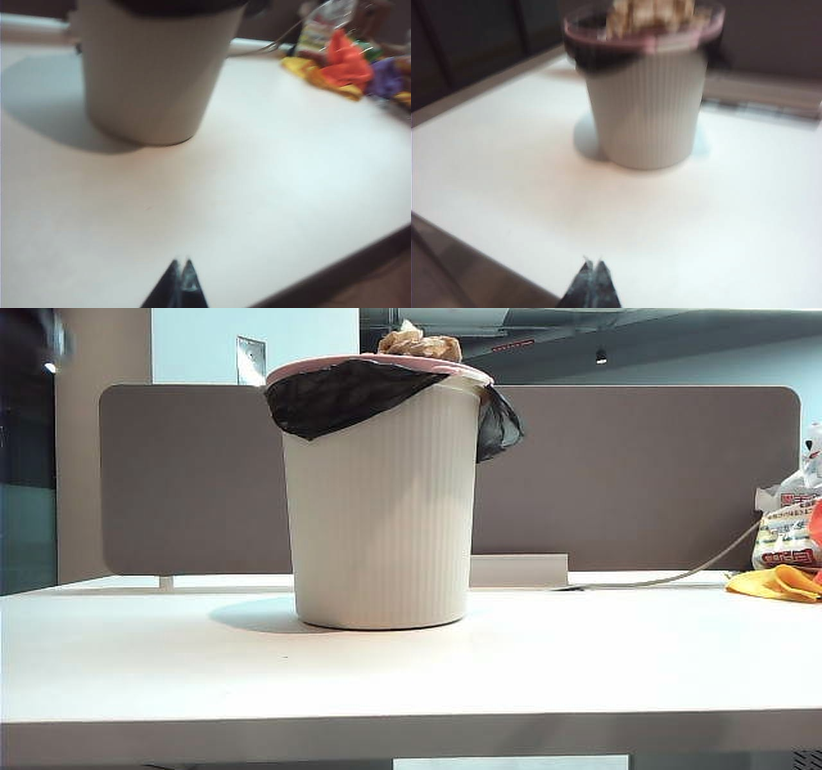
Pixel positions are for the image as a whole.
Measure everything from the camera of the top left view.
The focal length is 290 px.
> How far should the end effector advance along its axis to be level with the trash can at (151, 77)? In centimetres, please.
29.3 cm
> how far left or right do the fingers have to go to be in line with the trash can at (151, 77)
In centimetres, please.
left: 6.7 cm
